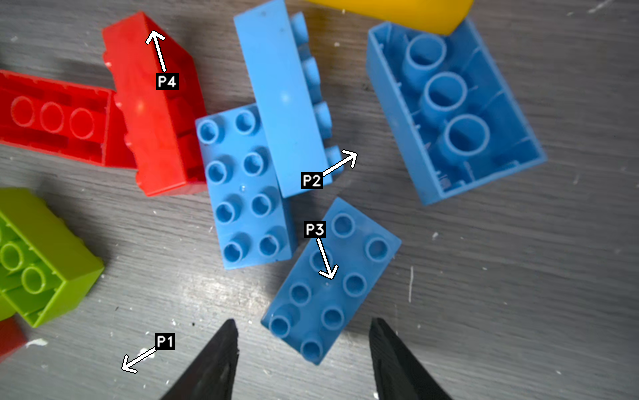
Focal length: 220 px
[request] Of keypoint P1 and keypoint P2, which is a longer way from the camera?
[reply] keypoint P1
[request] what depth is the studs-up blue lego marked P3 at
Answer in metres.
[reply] about 0.092 meters
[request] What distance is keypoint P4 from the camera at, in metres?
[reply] about 0.089 meters
